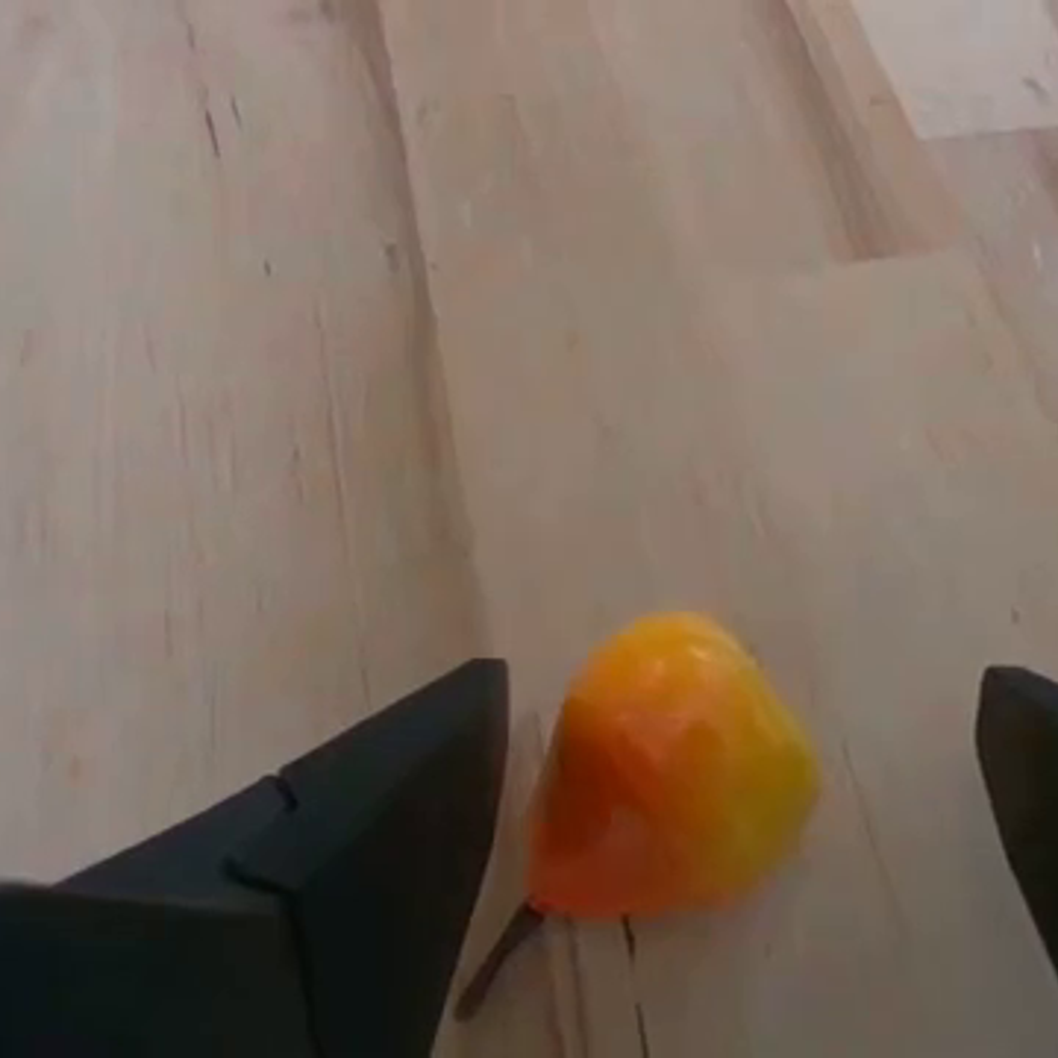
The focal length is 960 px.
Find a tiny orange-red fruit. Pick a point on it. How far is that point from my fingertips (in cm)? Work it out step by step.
Where the fingertips would meet: pixel (766, 698), depth ≈ 10.9 cm
Tiny orange-red fruit: pixel (659, 765), depth ≈ 10.4 cm
Ahead = object depth - fingertip depth = 10.4 - 10.9 = -0.5 cm
Right of the fingertips ≈ -1.2 cm
Down from the fingertips ≈ 0.6 cm
Total distance = sqrt(ahead^2 + right^2 + down^2) = sqrt((-0.5)^2 + (-1.2)^2 + 0.6^2) = 1.4 cm
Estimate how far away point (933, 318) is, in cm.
15.9
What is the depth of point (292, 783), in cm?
7.3
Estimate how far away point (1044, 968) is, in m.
0.117
